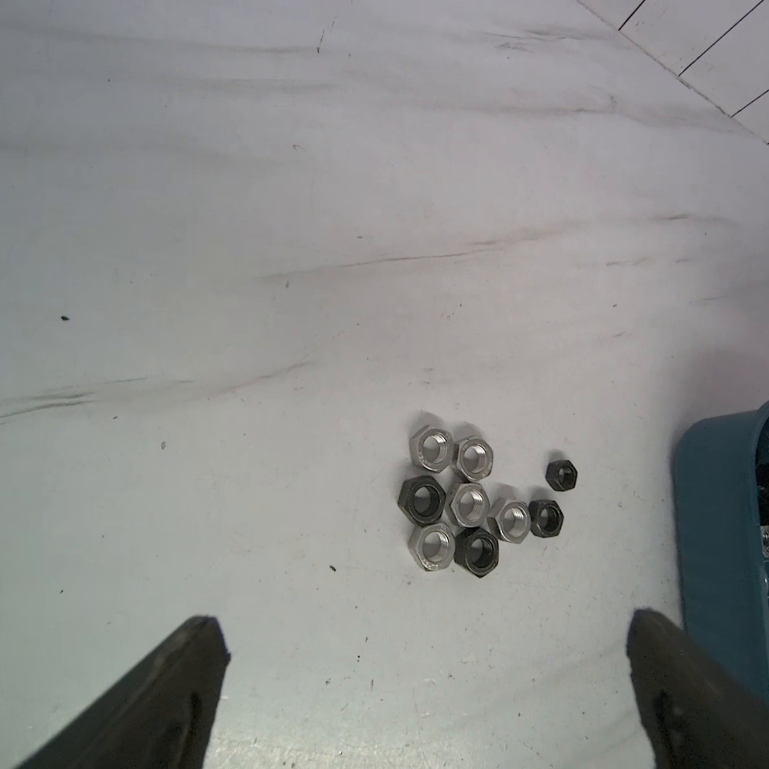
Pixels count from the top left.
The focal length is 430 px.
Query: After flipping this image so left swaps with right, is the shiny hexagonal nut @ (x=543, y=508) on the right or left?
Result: Left.
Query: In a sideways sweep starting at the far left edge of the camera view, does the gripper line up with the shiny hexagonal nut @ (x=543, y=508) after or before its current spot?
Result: After.
